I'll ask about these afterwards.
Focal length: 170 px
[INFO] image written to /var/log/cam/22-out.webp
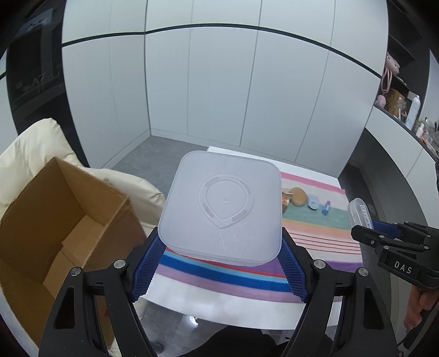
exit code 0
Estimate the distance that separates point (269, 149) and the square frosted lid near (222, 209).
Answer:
about 1267 millimetres
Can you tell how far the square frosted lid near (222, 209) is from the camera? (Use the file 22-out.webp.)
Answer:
about 110 millimetres
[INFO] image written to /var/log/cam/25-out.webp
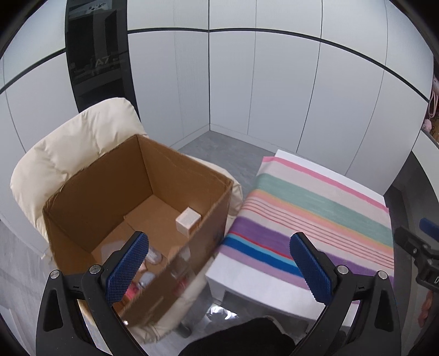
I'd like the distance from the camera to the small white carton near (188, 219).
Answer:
about 396 millimetres
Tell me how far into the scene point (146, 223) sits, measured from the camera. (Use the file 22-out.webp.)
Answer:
about 412 millimetres
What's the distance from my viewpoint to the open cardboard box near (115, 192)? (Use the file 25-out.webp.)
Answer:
about 373 millimetres
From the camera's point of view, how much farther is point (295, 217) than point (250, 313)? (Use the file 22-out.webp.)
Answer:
about 172 millimetres
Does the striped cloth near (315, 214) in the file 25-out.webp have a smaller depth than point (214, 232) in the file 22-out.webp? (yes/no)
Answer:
no
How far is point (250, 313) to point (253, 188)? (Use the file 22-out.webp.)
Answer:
about 276 millimetres
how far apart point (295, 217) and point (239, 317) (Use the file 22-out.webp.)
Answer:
about 295 millimetres
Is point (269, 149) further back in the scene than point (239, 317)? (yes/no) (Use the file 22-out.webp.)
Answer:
yes
